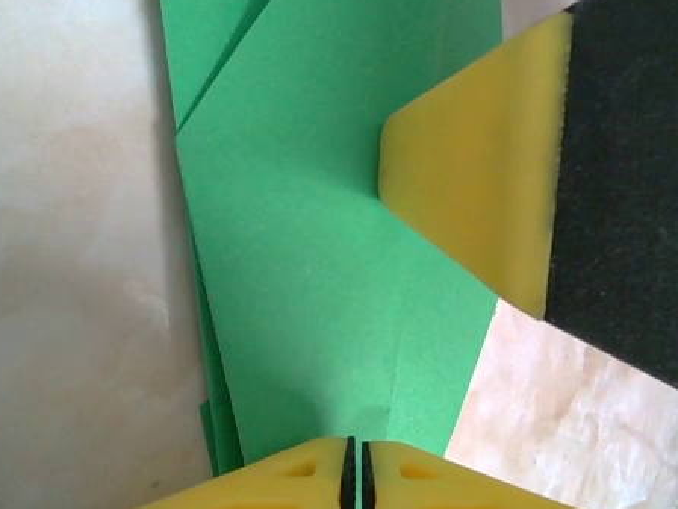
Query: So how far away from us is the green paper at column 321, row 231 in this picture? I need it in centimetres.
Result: Approx. 10.1 centimetres
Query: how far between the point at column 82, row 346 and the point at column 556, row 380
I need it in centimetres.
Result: Approx. 14.8 centimetres
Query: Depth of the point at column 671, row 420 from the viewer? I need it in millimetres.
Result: Approx. 279 millimetres
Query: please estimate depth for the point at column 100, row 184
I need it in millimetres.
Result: Approx. 78 millimetres
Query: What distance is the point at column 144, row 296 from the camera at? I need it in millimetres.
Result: Approx. 83 millimetres
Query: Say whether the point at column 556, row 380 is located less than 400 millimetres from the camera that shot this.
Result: Yes
